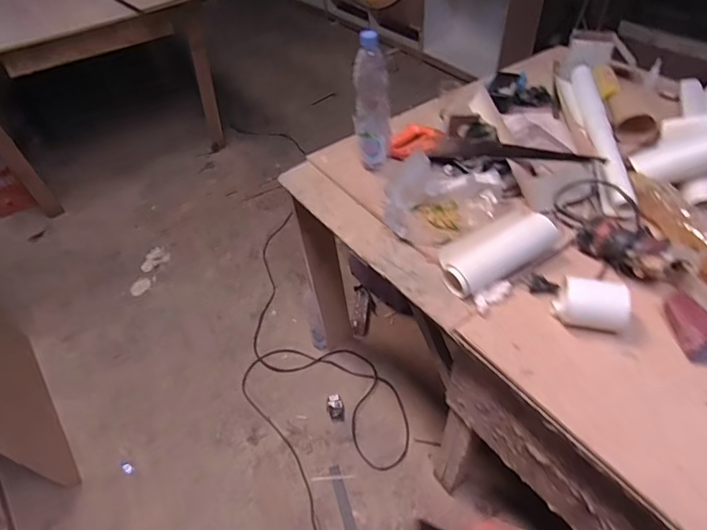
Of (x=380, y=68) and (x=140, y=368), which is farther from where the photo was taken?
(x=140, y=368)

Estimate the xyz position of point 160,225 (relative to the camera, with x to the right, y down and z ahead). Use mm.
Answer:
(-1044, -216, 2551)

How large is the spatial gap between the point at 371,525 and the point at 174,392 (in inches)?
34.26

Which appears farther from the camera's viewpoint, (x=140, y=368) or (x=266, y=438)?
(x=140, y=368)

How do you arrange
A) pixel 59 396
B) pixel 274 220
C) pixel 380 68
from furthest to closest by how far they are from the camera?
pixel 274 220 → pixel 59 396 → pixel 380 68

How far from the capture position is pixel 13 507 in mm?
1523

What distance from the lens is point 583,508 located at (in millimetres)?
872

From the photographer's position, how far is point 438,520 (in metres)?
1.455

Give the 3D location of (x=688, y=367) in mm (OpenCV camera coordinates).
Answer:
(582, 178, 818)

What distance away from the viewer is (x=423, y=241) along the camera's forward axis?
1052 mm

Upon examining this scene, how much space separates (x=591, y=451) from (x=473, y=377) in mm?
277

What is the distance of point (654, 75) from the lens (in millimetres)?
1498

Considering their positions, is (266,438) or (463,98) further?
(266,438)

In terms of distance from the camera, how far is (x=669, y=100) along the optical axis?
1.447 m

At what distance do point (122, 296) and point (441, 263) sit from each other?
5.658ft

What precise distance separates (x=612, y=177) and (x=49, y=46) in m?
2.367

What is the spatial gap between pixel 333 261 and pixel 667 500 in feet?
3.643

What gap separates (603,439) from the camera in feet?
2.412

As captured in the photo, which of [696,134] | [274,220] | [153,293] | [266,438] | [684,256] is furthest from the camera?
[274,220]

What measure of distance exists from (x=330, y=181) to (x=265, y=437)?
0.948 m

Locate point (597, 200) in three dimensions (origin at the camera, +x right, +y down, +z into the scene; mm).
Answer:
(574, -151, 1110)

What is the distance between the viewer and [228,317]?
6.663ft

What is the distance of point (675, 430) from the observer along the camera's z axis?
749 mm
